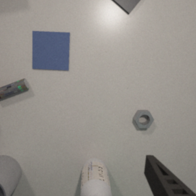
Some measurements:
What distance separates the tile near (50, 50) from the camera? Measure in inches. Tell me briefly. -> I'd estimate 14.5 inches.
Estimate the distance from the camera to the bottle near (95, 185). Measure in inches. Tell me briefly. -> About 12.6 inches.
I wonder if the mug near (4, 177) is further away from the camera than the spot at pixel (33, 170). -> no
